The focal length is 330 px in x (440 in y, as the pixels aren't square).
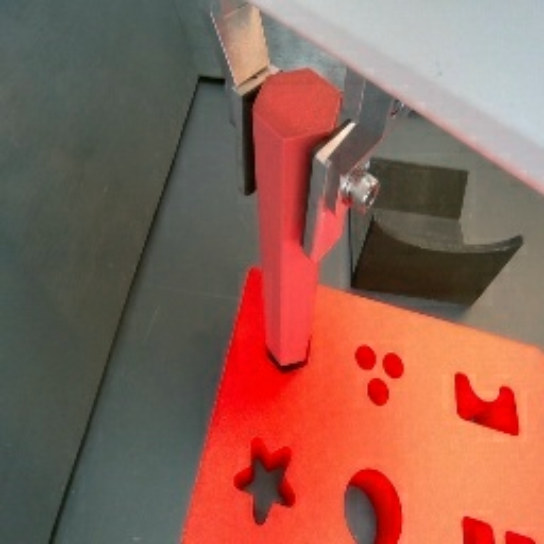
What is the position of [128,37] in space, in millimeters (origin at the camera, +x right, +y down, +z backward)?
(-151, -197, -364)

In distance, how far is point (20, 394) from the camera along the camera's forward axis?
227 mm

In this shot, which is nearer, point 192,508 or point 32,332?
point 192,508

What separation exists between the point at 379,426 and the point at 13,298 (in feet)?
0.86

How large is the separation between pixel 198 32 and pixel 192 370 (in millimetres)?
344

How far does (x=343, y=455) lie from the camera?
0.698ft

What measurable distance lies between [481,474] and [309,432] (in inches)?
4.36

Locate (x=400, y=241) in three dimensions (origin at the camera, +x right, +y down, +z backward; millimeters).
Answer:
(112, -20, -275)

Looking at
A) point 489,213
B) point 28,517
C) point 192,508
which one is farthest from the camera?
point 489,213

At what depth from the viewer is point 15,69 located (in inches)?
10.51

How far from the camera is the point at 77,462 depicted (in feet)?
0.82

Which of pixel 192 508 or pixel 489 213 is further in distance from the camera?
pixel 489 213

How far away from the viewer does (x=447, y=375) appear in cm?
23.7

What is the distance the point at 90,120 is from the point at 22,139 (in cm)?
6.3

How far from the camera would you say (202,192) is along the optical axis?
37.2 centimetres

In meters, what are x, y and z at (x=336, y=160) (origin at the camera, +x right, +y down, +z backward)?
(0.023, -0.028, -0.109)

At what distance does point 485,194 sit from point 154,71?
401mm

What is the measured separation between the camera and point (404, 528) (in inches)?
7.72

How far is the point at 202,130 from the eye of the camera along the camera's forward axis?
0.41 m

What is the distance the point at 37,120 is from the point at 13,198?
0.06 m

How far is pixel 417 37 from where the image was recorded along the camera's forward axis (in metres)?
0.07

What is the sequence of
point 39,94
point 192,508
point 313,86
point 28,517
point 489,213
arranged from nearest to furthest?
point 313,86 → point 192,508 → point 28,517 → point 39,94 → point 489,213

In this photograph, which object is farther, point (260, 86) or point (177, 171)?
point (177, 171)
